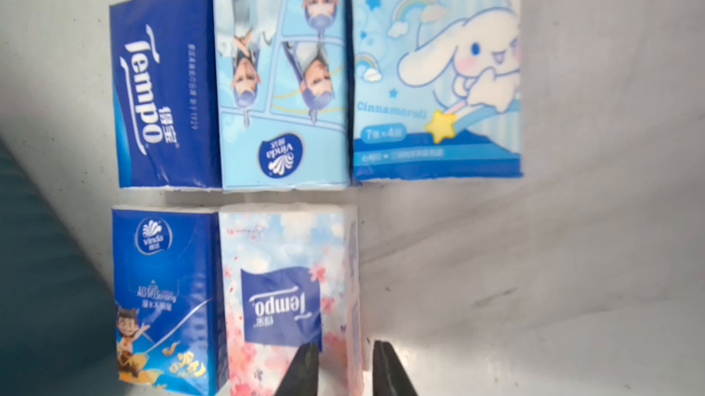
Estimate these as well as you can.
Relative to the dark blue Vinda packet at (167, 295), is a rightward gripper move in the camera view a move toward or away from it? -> away from
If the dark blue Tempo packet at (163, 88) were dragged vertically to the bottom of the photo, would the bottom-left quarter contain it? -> yes
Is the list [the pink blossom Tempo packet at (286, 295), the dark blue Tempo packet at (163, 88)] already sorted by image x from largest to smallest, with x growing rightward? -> yes
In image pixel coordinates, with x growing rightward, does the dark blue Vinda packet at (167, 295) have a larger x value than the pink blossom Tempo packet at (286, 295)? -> no
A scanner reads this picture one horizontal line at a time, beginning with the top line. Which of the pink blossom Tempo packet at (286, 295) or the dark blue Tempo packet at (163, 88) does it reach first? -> the dark blue Tempo packet
